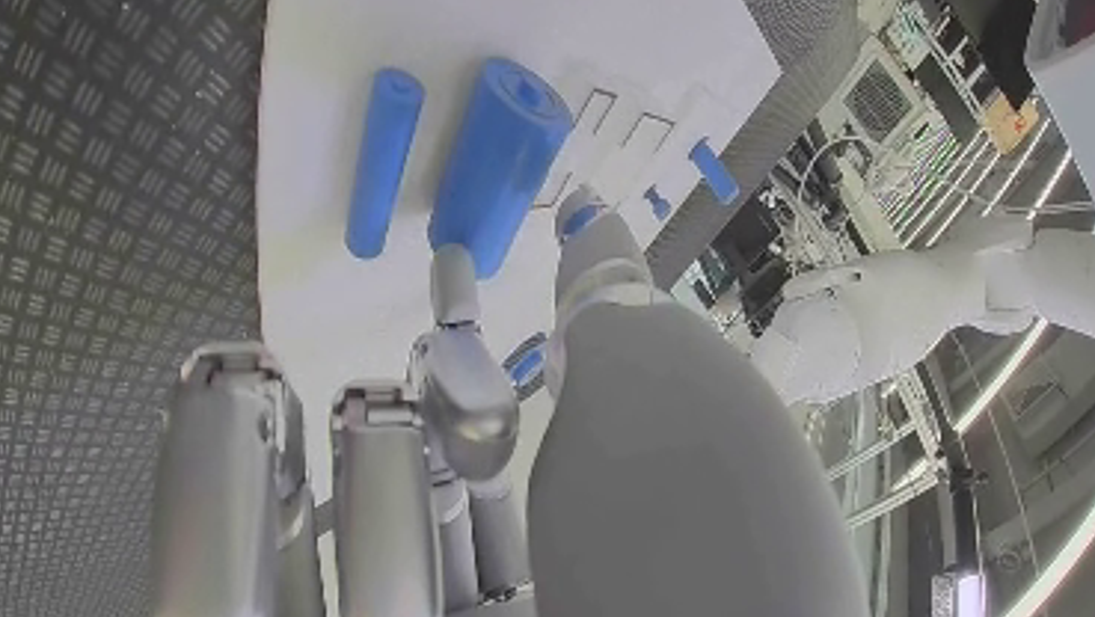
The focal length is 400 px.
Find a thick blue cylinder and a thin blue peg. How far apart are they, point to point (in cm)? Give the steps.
Thick blue cylinder: pixel (500, 158), depth ≈ 12.1 cm
Thin blue peg: pixel (381, 158), depth ≈ 11.2 cm
Gap in the image plane ≈ 3.6 cm
Depth gap = 12.1 − 11.2 = 0.9 cm
Total distance = √(gap in the image plane² + depth gap²) = √(3.6² + 0.9²) = 3.7 cm
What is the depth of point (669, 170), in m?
0.298
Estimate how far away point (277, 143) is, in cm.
9.7
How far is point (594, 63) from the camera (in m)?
0.160
